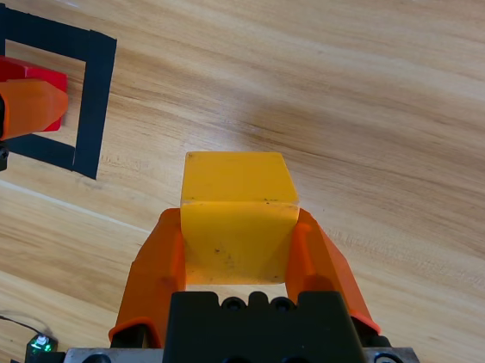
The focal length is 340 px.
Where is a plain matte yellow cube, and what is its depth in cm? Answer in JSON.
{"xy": [239, 197], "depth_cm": 11.9}
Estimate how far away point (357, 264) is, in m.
0.24
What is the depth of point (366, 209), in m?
0.23
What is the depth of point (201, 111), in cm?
22.8
